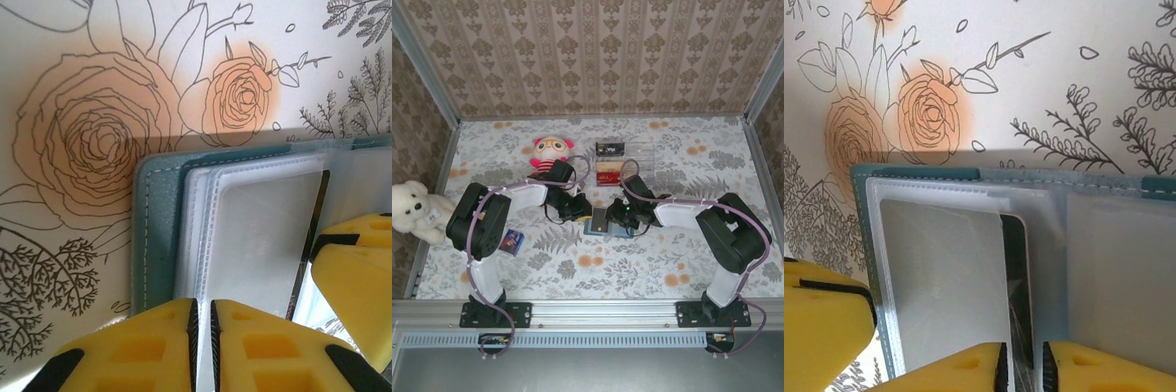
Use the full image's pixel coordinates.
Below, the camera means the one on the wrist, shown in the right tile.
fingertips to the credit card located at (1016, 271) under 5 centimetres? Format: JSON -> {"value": true}
